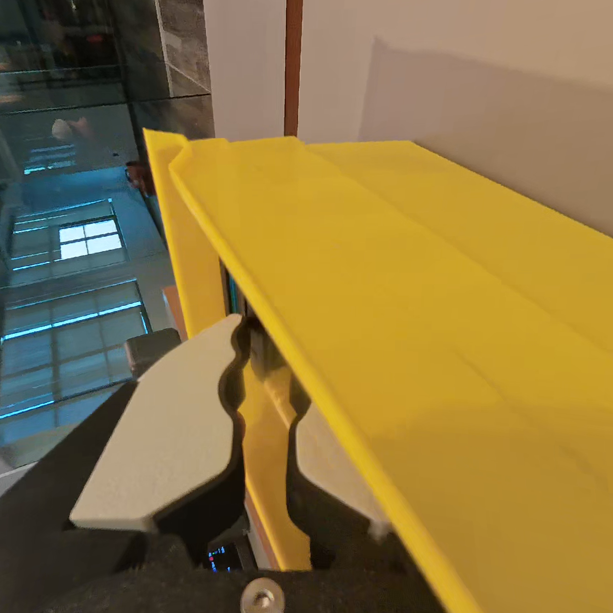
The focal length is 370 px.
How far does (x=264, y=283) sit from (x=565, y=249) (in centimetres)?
7.7

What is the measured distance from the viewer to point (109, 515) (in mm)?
56

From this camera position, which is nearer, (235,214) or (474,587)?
(474,587)

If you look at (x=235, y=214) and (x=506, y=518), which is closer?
(x=506, y=518)

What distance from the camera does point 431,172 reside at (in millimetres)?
132

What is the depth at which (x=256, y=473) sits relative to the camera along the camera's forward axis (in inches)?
5.36

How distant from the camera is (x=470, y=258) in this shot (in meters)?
0.087

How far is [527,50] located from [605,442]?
0.379ft

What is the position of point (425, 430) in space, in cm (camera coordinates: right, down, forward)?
(1.5, 1.6, 4.8)

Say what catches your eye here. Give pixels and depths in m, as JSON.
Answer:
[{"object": "yellow bin", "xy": [449, 336], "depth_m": 0.064}]

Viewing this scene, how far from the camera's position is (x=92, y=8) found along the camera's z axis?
373.9 cm

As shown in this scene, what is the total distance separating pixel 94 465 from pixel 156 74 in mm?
4524

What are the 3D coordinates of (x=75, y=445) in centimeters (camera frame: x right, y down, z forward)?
(-4.7, 2.9, 6.8)

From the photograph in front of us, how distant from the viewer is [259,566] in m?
0.280

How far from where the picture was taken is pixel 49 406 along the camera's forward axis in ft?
13.702

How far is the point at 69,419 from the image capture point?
4.082 metres

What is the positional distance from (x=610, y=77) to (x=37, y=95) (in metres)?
5.330
